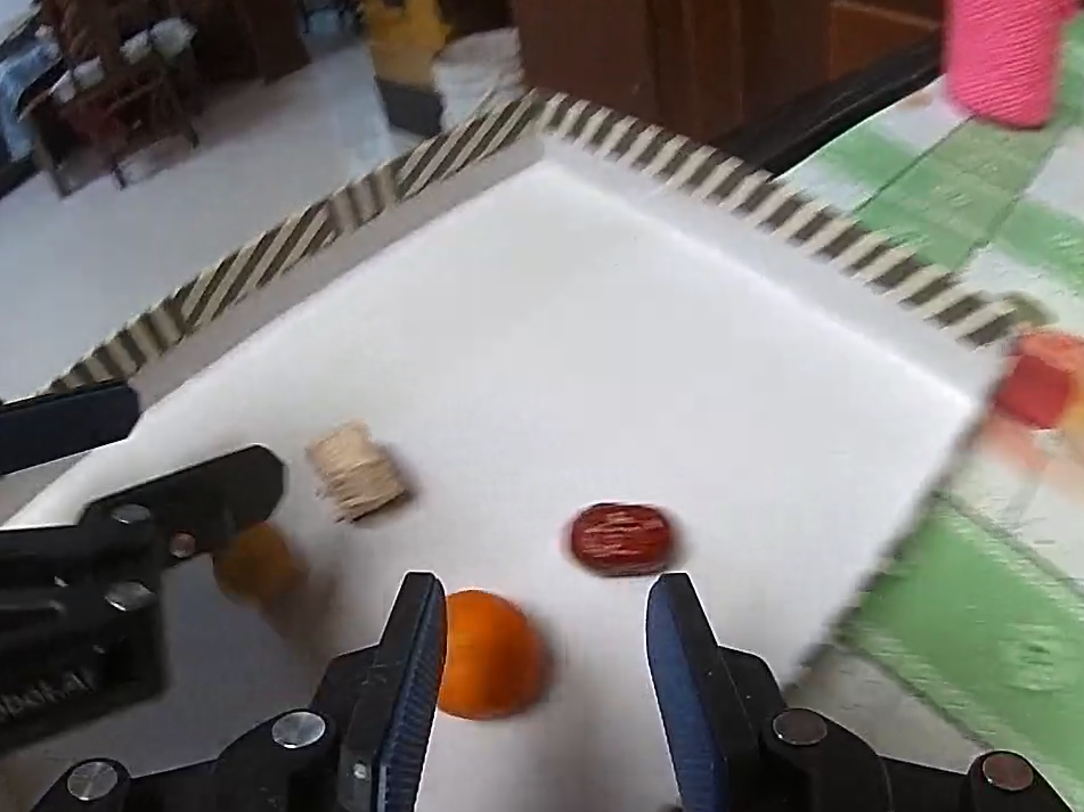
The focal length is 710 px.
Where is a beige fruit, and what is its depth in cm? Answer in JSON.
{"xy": [359, 473], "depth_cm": 18.9}
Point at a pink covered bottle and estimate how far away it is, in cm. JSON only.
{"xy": [1009, 3], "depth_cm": 27.9}
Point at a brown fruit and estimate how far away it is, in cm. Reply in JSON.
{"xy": [259, 564], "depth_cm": 18.4}
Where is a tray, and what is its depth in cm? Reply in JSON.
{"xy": [644, 294], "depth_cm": 25.2}
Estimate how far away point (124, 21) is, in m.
2.254
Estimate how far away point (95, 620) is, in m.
0.087
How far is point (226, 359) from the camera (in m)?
0.252
